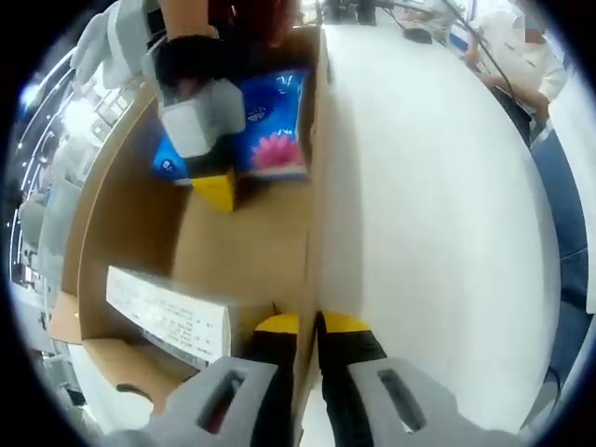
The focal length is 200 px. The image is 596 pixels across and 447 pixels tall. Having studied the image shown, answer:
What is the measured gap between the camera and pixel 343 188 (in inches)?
6.16

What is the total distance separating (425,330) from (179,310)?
15.3 cm

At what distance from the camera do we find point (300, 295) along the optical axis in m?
0.129

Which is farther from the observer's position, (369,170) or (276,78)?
(369,170)

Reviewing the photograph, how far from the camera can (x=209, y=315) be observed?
6.9cm

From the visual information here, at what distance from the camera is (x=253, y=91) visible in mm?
113

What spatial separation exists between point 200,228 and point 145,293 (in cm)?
8.9

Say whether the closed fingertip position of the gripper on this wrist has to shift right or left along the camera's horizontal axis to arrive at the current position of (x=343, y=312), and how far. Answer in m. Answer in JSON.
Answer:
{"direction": "right", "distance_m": 0.027}

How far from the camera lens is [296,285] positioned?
0.431 ft

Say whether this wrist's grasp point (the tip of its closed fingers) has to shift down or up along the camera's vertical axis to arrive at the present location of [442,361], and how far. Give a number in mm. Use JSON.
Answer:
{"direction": "down", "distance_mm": 53}

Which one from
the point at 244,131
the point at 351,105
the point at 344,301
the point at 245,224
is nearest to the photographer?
the point at 244,131

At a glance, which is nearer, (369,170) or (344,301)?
(344,301)

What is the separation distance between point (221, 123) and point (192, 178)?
0.040 meters

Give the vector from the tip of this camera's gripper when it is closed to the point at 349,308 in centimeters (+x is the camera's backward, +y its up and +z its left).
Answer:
(-0.2, -0.6, -3.1)

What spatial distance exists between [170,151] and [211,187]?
5.9cm

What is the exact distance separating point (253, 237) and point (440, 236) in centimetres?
14.6

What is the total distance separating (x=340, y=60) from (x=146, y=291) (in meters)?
0.370

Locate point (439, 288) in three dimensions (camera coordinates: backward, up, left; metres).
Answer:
(-0.118, -0.046, -0.097)

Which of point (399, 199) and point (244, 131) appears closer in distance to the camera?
point (244, 131)

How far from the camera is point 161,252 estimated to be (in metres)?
0.148

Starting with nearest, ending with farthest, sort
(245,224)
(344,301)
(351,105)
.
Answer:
(344,301) → (245,224) → (351,105)

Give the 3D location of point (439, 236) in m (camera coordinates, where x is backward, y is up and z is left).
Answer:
(-0.130, -0.008, -0.103)

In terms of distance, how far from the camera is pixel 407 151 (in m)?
0.159

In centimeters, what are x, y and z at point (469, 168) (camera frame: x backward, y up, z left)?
(-14.3, 5.9, -16.3)

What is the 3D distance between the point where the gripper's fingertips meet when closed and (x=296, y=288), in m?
0.012

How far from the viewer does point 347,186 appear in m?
0.156

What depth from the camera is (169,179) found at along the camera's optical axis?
145mm
